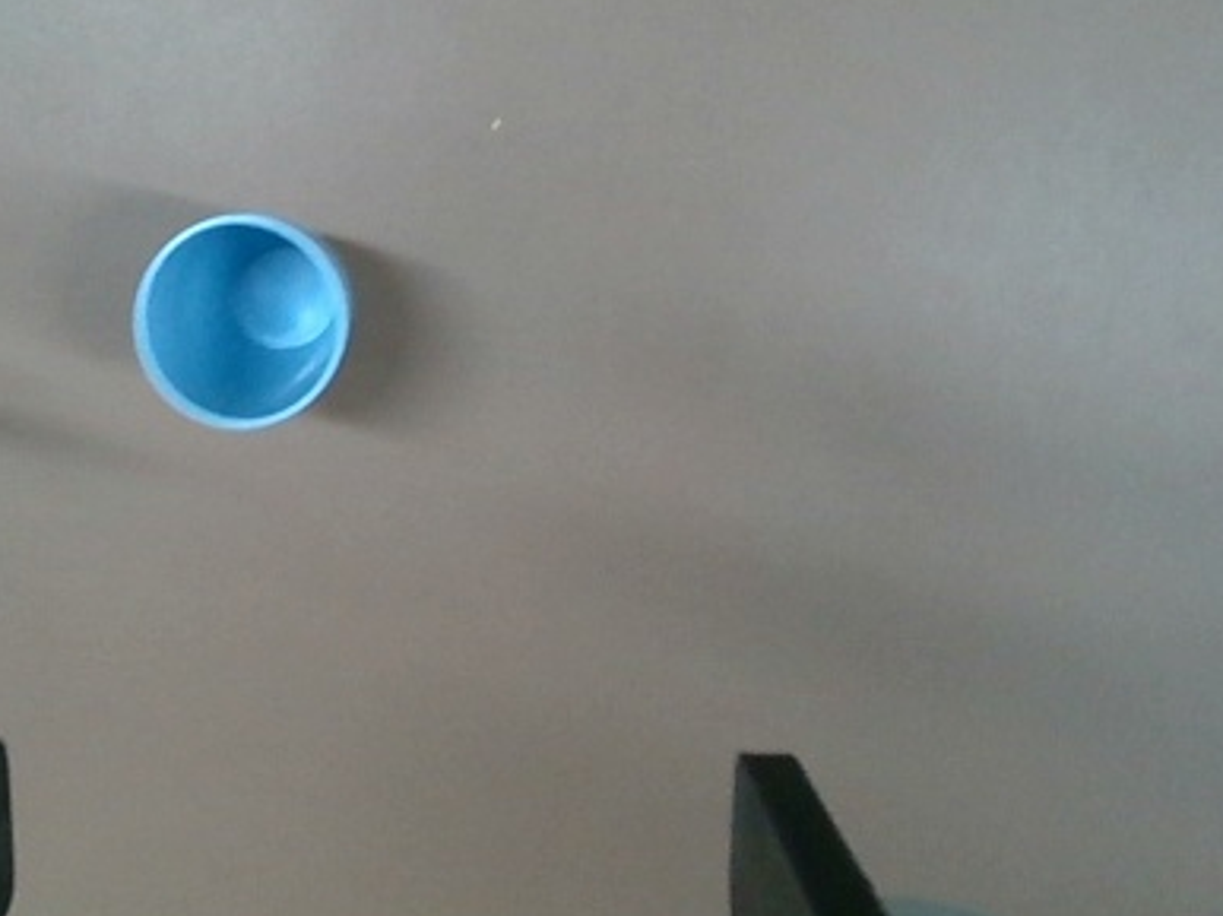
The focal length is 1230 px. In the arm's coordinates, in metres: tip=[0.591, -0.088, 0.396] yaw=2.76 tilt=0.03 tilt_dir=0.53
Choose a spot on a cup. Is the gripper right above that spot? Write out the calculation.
Cup: pixel (239, 318)
Spot straight below the gripper: (444, 394)
Gap right in the picture ≈ -0.093 m
Gap up in the picture ≈ 0.037 m
Picture right, in the arm's axes = (cos(yaw), sin(yaw)) = (cos(2.76), sin(2.76)) = (-0.928, 0.372)
Picture up, in the arm's axes = (-sin(yaw), cos(yaw)) = (-0.372, -0.928)
Move = gap right × picture right + gap up × picture up = -0.093 × (-0.928, 0.372) + 0.037 × (-0.372, -0.928) = (0.073, -0.069) m
Target = tip + move = (0.591, -0.088) + (0.073, -0.069) = (0.664, -0.157) m
Distance to move = √(0.073² + (-0.069)²) = 0.100 m
Lined up (within 0.02 m)? 0.100 ≥ 0.02, so no
